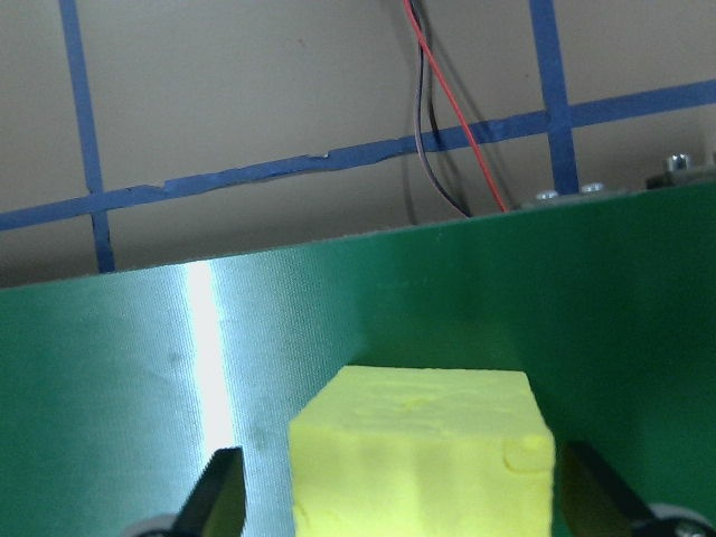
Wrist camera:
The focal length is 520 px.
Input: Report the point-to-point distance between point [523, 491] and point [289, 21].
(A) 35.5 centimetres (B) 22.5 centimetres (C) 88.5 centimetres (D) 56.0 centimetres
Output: B
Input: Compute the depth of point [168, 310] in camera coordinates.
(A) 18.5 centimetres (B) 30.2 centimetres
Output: A
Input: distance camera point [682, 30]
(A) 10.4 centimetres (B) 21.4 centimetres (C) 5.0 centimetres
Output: B
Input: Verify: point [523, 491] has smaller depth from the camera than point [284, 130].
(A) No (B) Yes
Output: B
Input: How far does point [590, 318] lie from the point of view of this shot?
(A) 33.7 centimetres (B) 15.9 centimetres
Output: B
